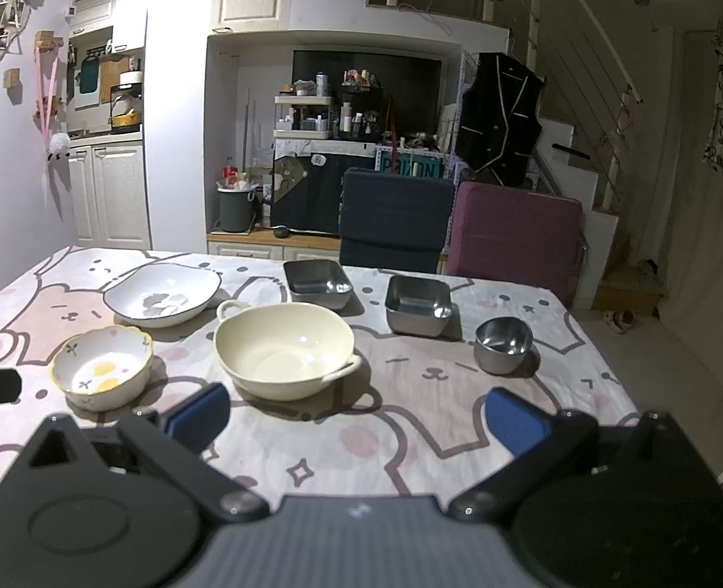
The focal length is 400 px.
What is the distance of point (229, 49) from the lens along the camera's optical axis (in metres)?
2.12

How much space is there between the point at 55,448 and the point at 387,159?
2.26 m

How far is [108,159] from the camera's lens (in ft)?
7.14

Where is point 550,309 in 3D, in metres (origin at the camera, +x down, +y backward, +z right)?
(0.030, -0.740, 0.385)

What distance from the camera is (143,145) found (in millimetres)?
2139

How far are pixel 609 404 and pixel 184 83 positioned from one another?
2.47 meters

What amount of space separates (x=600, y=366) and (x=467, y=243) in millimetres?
1526

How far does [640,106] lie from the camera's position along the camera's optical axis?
2078mm

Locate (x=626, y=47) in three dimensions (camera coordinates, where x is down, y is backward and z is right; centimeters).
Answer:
(-177.6, -194.2, 190.7)

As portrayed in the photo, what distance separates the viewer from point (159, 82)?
1928 mm

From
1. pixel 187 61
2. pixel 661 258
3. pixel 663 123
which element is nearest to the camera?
pixel 187 61

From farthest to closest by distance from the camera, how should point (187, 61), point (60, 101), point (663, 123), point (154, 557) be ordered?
point (663, 123) > point (187, 61) > point (60, 101) > point (154, 557)

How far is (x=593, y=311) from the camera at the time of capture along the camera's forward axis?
8.062ft

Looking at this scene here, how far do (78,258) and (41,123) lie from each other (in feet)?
1.98

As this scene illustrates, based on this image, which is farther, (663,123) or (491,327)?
(663,123)

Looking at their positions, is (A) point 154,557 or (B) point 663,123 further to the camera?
(B) point 663,123

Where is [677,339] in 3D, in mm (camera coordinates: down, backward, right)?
(327, -2191, 2304)

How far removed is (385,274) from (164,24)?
221.5cm

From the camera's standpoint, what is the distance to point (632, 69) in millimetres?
2007

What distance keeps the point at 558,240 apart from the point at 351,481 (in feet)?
7.07

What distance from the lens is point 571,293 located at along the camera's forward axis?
2.41m

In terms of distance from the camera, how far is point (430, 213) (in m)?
1.37

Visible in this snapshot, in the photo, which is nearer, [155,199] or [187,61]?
[187,61]
